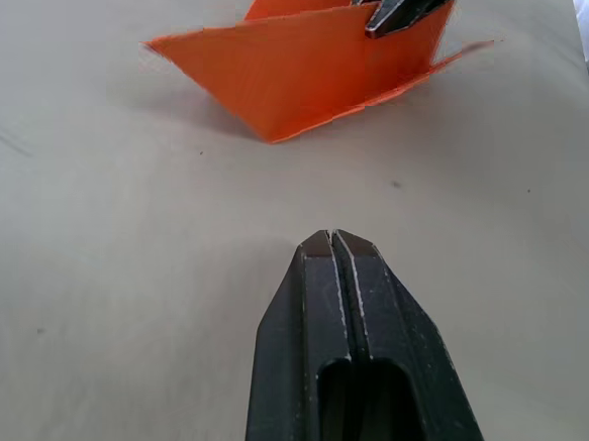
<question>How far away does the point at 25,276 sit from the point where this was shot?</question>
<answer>~0.096 meters.</answer>
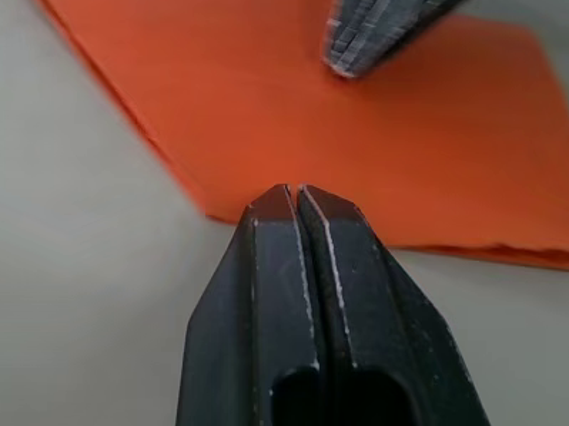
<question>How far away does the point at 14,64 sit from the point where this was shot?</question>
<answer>~0.118 meters.</answer>
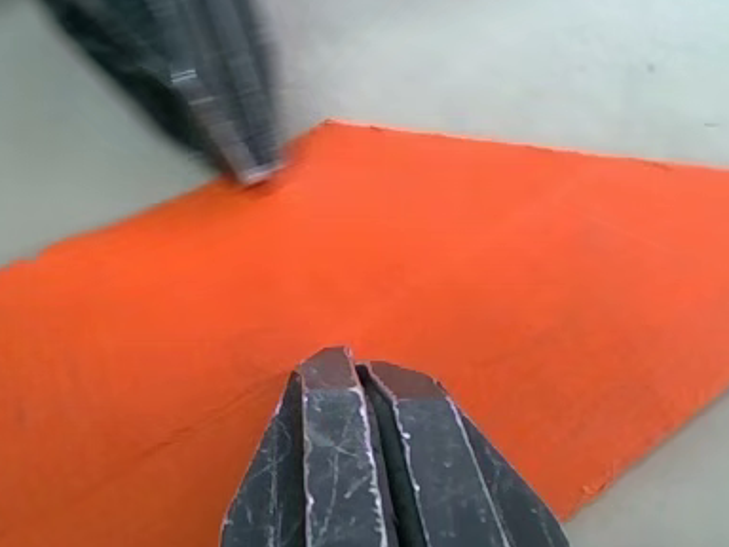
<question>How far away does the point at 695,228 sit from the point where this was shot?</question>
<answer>~0.118 meters.</answer>
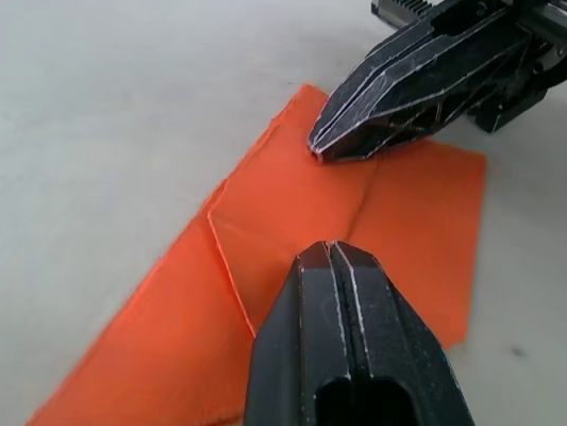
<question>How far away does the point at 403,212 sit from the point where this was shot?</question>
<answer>~0.131 meters.</answer>
